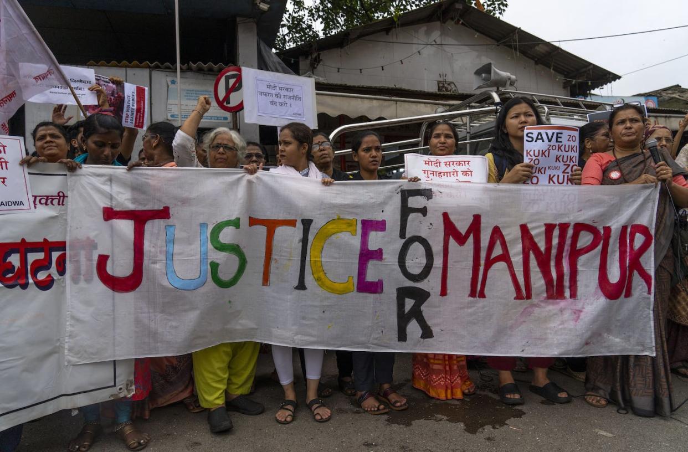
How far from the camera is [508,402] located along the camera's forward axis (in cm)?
305

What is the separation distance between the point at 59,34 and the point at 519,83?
11.2 metres

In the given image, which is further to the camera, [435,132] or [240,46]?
[240,46]

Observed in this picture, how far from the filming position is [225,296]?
2.86 metres

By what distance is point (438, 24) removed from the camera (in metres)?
12.7

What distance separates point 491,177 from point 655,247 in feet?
3.63

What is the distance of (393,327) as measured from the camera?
2969mm

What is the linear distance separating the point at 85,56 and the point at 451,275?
9350 mm

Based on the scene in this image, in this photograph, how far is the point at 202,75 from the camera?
24.7 ft

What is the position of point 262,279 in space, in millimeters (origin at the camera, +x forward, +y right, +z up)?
(2924, -500, -327)

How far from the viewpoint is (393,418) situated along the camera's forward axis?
2.89 m

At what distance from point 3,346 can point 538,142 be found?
3205mm

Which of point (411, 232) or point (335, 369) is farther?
point (335, 369)

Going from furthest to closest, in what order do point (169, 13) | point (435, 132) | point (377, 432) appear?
point (169, 13) > point (435, 132) > point (377, 432)

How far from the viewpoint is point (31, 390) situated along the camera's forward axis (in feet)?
8.04

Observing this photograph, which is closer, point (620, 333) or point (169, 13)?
point (620, 333)

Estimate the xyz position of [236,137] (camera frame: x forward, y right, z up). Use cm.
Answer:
(334, -75, 62)

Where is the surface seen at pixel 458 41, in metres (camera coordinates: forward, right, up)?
(12.92, 3.11, 4.99)

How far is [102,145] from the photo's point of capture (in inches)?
114

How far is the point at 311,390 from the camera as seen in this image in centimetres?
301

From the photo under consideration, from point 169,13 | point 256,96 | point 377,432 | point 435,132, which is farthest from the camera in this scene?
point 169,13

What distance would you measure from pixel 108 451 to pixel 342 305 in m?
1.48

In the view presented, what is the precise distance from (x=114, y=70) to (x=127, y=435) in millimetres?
6273
